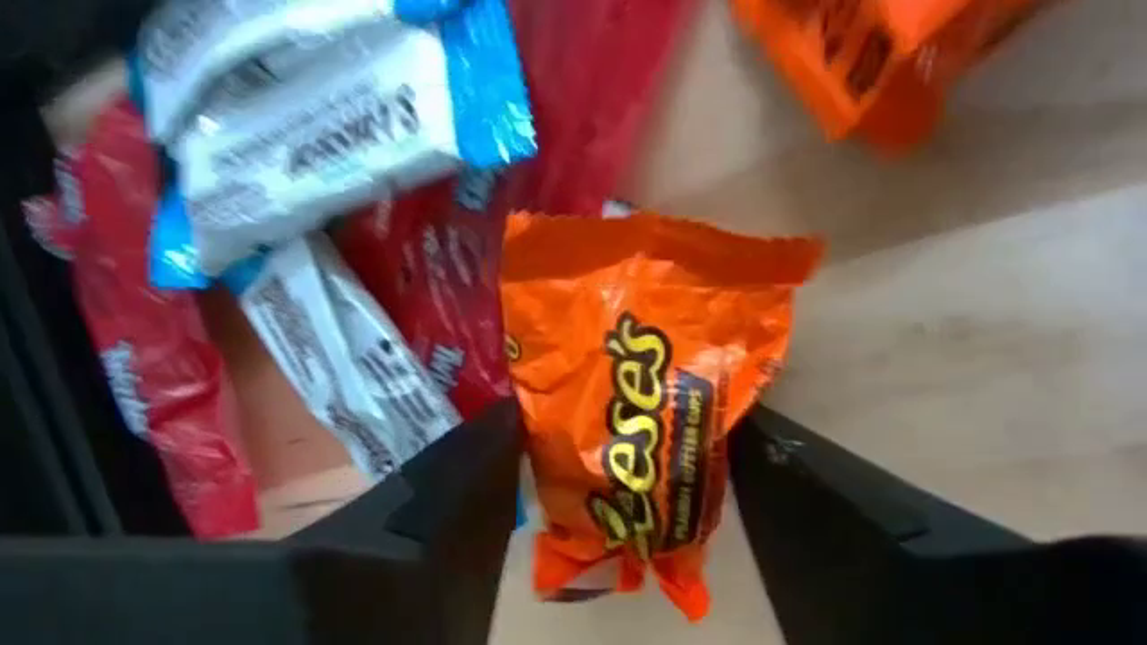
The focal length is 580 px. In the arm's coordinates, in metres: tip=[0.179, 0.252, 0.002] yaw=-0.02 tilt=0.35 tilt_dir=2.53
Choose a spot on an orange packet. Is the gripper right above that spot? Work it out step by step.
Orange packet: at (647, 296)
Where the gripper would land: (630, 428)
Offset right in the image ≈ 0.005 m
Offset up in the image ≈ 0.026 m
Image right, in the arm's axes = (cos(yaw), sin(yaw)) = (cos(-0.02), sin(-0.02)) = (1.000, -0.020)
Image up, in the arm's axes = (-sin(yaw), cos(yaw)) = (0.020, 1.000)
Move = offset right × image right + offset up × image up = 0.005 × (1.000, -0.020) + 0.026 × (0.020, 1.000) = (0.006, 0.026) m
New position = tip + move = (0.179, 0.252) + (0.006, 0.026) = (0.185, 0.278) m
Distance to move = √(0.006² + 0.026²) = 0.027 m
Lined up (within 0.02 m)? 0.027 ≥ 0.02, so no
